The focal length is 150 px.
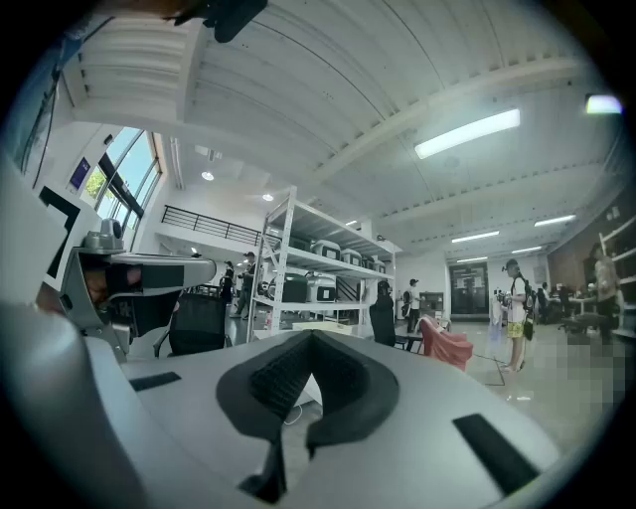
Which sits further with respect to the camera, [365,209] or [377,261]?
[365,209]

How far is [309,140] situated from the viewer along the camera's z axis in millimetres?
1571

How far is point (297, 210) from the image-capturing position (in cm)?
131.0

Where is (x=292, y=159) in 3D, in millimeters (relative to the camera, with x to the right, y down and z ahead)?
(-323, -1353, 1863)

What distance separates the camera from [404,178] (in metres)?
1.962

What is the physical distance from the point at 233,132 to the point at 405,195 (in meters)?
2.803

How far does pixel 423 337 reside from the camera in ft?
4.792

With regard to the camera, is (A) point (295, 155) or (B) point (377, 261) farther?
(B) point (377, 261)

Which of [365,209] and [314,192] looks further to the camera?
[365,209]

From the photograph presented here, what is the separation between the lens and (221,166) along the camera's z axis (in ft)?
14.266

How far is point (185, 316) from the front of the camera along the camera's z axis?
0.993 metres

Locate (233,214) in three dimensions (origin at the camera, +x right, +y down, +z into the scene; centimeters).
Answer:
(-369.4, -190.0, 607.5)

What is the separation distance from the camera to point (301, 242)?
54.17 inches

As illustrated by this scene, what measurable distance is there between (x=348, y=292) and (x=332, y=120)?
5134 millimetres

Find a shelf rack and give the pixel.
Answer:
[297,261]

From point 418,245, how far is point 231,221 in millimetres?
7280

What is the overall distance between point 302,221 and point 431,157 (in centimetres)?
190.9

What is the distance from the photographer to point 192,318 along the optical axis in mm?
1019
